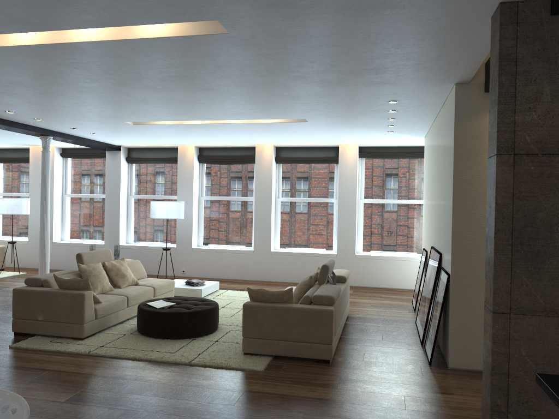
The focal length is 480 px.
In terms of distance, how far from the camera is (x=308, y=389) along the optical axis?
4434mm

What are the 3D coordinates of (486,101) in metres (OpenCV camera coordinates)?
(2.14, -1.12, 5.01)

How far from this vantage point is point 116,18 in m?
3.48

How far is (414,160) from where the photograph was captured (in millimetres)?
10346

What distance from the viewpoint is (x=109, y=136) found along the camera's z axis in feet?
31.7

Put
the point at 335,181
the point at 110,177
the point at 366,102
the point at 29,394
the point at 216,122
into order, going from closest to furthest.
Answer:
1. the point at 29,394
2. the point at 366,102
3. the point at 216,122
4. the point at 335,181
5. the point at 110,177

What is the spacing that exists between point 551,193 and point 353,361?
298 centimetres

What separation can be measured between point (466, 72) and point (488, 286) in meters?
2.38

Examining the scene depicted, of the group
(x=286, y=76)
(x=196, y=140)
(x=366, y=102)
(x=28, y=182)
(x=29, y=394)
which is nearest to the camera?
(x=29, y=394)

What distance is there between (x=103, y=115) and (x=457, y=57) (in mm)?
5321

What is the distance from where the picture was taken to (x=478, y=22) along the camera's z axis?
341cm

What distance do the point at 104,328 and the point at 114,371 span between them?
1533 mm

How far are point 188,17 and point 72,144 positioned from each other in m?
8.88

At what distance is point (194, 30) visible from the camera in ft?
12.5

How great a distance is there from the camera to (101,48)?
13.6 feet

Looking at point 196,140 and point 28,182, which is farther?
point 28,182

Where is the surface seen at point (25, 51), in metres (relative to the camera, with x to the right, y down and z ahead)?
(-2.25, -1.40, 4.29)

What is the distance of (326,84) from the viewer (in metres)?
5.21

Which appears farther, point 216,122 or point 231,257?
point 231,257

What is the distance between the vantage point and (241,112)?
692 cm

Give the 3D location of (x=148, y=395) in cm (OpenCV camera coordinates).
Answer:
(-114, 162, 421)

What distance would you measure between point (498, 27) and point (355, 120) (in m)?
4.30

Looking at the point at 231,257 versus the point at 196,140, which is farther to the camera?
the point at 231,257
